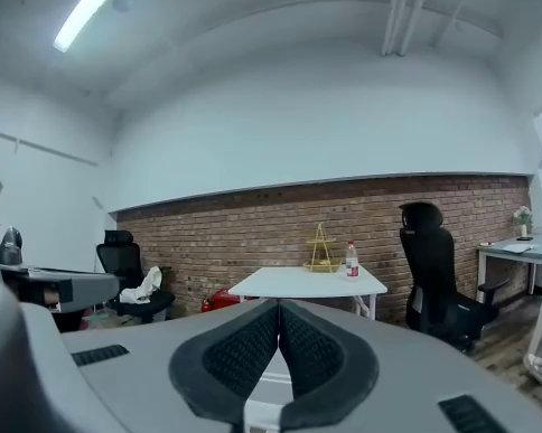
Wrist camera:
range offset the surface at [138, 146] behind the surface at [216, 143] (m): 0.36
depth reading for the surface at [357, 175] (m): 1.16
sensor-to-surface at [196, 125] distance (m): 1.59
